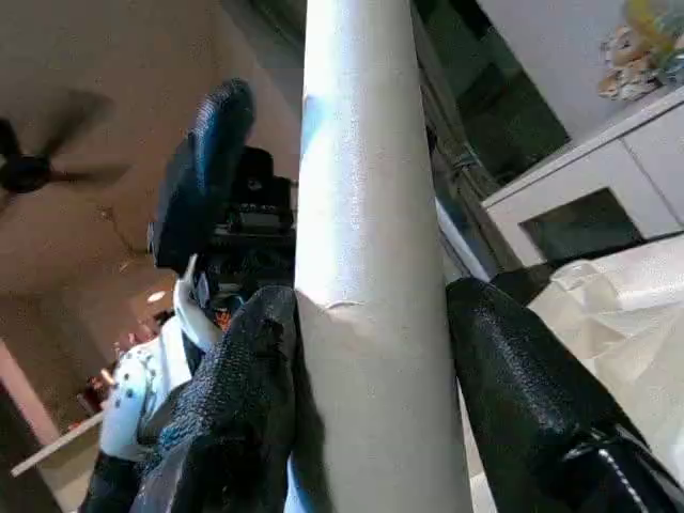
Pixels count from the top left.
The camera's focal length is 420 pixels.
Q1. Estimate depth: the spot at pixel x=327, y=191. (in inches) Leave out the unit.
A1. 4.3

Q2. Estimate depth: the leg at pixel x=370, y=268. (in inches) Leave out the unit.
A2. 3.9

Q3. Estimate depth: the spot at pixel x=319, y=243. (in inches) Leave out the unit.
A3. 4.1

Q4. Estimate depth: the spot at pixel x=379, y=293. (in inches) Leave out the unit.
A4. 3.8

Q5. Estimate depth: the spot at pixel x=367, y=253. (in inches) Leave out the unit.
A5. 3.9

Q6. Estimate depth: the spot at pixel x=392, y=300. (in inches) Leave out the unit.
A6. 3.8

